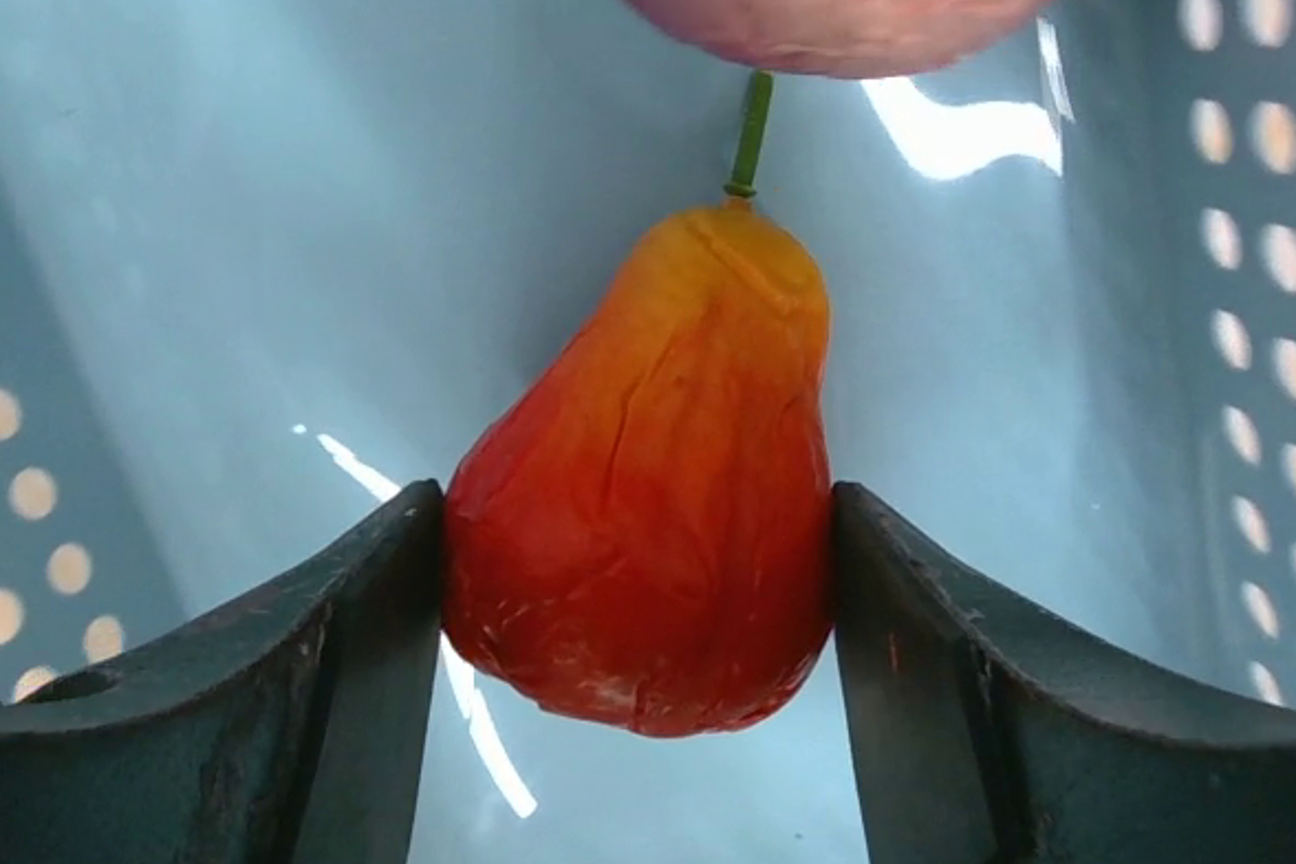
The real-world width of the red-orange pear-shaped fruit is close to 51 mm.
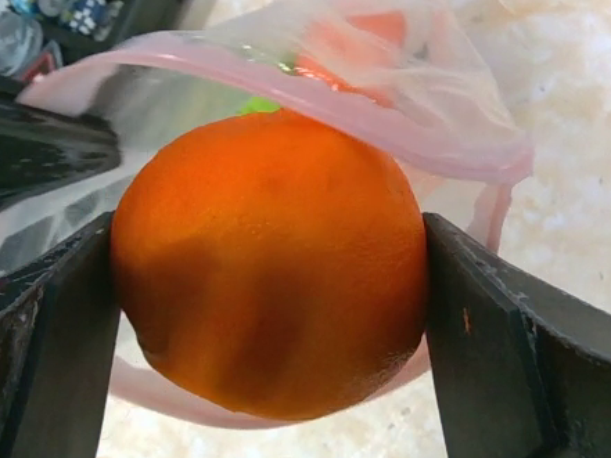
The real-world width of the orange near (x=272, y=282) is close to 63 mm.
